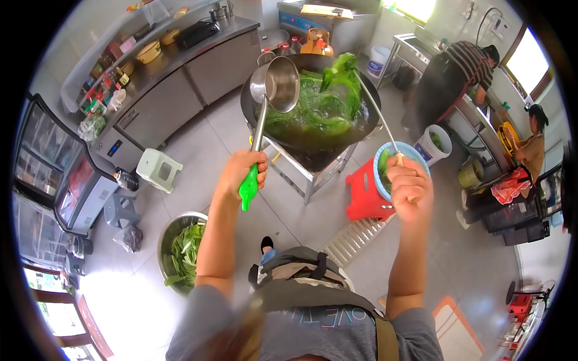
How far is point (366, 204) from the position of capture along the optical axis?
44.21 inches

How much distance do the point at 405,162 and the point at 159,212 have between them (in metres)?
1.765

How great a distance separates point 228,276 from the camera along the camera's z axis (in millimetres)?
329

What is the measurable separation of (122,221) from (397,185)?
6.971ft

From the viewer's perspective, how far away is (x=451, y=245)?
3.865 ft

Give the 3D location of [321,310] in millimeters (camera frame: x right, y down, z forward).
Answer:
(43, 200, 245)

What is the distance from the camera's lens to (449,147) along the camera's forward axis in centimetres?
128.1

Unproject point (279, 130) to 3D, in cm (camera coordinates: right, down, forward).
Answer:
(-5.8, -21.9, 70.8)

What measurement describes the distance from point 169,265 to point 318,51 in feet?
7.359

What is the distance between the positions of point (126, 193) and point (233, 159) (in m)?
1.782

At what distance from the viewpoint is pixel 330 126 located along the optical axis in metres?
0.716

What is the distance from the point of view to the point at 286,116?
28.63 inches

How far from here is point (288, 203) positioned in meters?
1.414

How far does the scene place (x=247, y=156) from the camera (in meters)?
0.307

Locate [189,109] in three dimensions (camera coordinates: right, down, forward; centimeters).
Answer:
(-93.4, -68.4, 135.2)

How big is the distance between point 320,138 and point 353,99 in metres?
0.203

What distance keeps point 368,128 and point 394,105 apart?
1669 mm

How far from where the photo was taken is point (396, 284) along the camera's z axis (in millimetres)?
294

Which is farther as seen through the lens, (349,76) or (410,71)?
(410,71)
